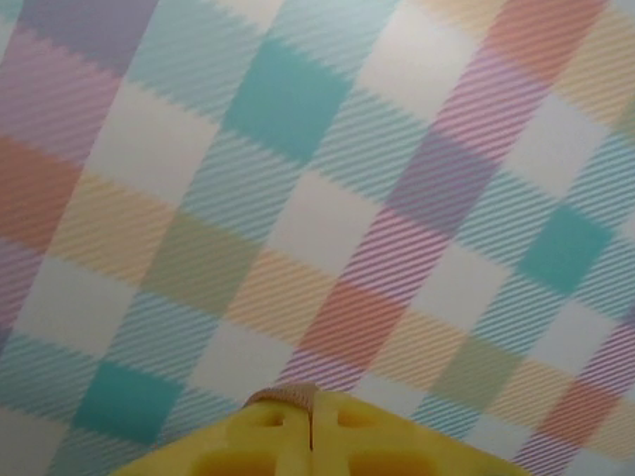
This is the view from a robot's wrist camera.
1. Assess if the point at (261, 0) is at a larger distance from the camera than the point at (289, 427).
yes
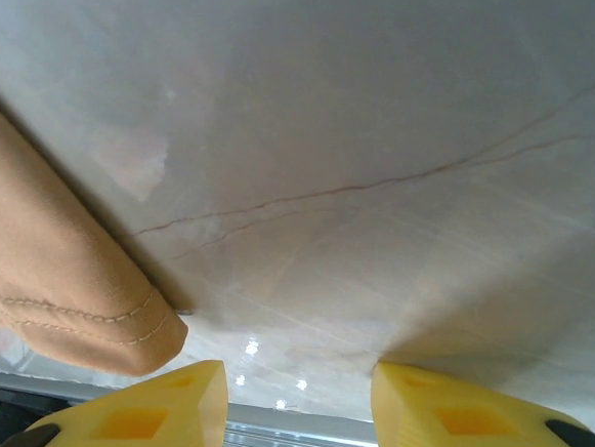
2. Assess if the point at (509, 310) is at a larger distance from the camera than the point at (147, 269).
no
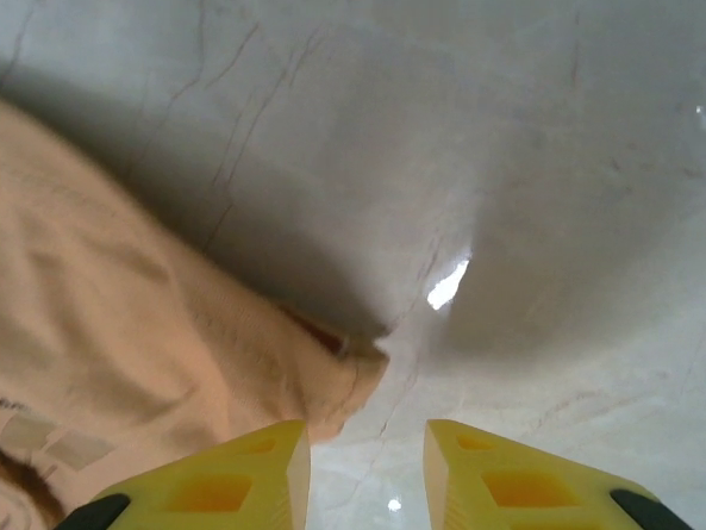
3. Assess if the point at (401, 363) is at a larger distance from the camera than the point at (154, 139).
yes
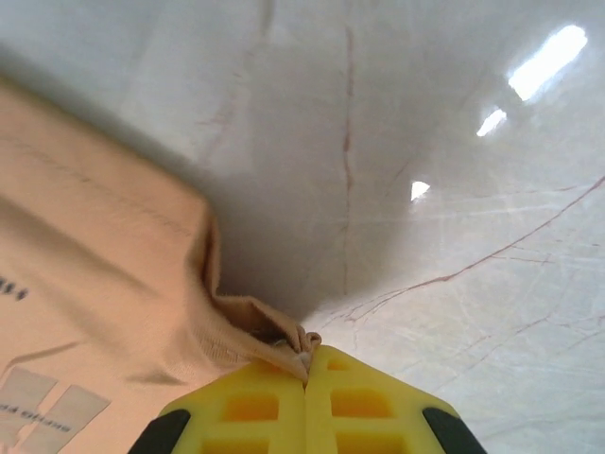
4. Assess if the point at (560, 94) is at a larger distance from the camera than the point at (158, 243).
no
